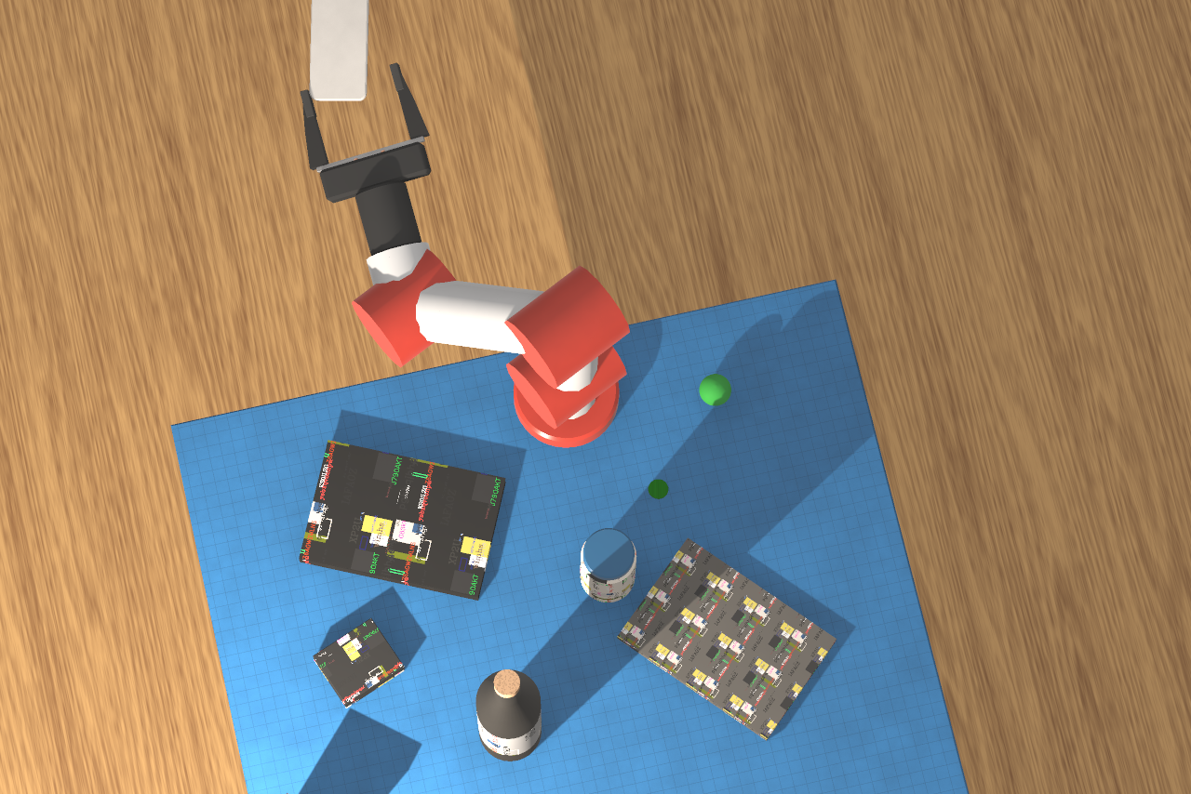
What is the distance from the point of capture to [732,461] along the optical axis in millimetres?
4799

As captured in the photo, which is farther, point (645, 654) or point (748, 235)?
point (748, 235)

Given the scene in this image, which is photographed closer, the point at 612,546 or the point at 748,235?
the point at 612,546

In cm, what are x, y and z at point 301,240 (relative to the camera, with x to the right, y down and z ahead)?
(-44.1, -23.5, 580.1)

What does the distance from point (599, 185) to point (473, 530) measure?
1.189 meters

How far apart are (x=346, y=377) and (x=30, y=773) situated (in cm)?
74.1

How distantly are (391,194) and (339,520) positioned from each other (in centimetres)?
42.1

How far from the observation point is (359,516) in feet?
15.603

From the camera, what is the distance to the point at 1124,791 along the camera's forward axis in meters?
5.590

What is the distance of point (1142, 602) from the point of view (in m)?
5.664

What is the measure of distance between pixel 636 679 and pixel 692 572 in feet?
0.487

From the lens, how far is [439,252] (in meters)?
5.798

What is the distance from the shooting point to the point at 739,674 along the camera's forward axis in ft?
15.473

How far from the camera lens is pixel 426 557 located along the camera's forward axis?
4743 millimetres

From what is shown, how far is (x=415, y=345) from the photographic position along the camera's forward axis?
460.2cm

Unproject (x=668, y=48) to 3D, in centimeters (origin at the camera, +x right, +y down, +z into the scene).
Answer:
(11.1, -52.9, 588.7)
